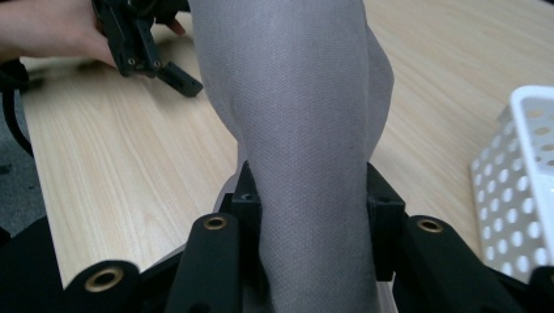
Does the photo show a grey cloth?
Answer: yes
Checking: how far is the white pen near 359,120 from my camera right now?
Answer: No white pen in view, so I can't say.
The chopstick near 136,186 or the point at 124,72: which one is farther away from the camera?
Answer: There isn't a chopstick in this view.
